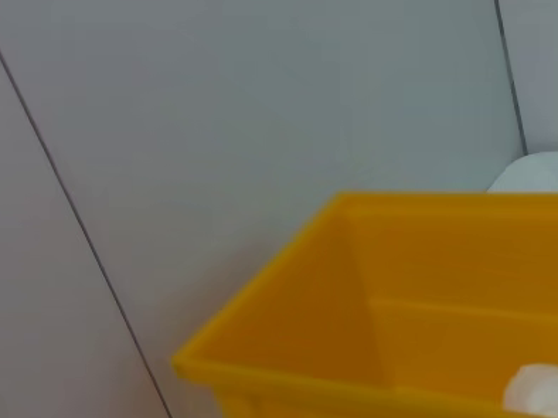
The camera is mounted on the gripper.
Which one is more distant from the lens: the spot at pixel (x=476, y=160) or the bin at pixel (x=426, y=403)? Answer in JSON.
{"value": "spot at pixel (x=476, y=160)"}
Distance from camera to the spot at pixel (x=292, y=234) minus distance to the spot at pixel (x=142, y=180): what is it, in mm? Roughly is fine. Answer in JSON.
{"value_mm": 80}
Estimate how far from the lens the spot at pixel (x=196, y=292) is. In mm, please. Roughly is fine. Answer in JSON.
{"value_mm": 422}
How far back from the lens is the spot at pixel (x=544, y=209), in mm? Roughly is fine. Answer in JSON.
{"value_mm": 361}
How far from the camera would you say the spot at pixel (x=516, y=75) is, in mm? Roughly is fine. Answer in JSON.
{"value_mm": 657}
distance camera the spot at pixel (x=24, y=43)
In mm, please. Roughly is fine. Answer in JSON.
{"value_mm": 345}
